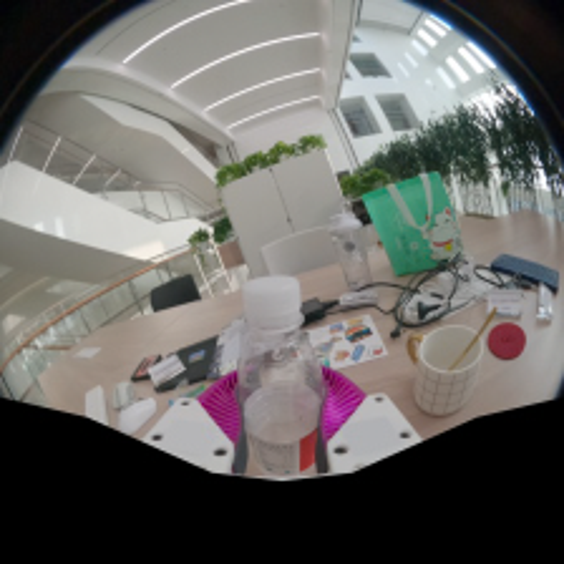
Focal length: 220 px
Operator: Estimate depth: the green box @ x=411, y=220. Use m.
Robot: Around 0.509 m.
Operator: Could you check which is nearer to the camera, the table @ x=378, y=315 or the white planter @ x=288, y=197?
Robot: The table.
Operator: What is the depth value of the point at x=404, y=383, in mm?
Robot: Around 238 mm.
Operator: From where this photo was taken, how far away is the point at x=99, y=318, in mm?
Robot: Around 2425 mm.
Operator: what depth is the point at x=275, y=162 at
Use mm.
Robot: Around 2768 mm.
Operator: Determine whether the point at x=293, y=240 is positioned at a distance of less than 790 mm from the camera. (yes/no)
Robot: No.
